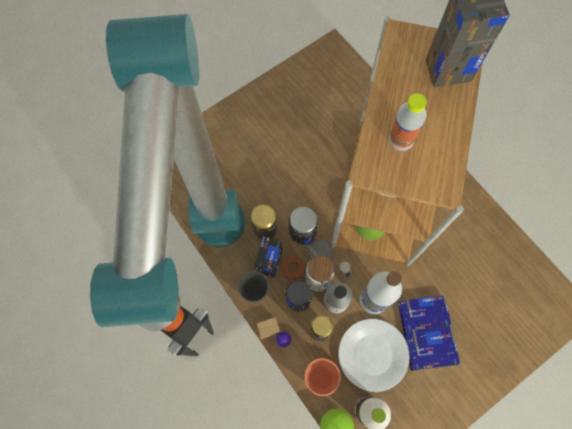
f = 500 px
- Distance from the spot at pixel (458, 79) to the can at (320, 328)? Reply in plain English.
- The vector from the can at (320, 328) to the spot at pixel (458, 79) has a length of 0.63 m.
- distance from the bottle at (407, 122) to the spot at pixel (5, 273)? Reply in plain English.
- In the real scene, the bottle at (407, 122) and the spot at pixel (5, 273) are separated by 1.93 m, point to point.
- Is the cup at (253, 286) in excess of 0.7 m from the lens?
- Yes
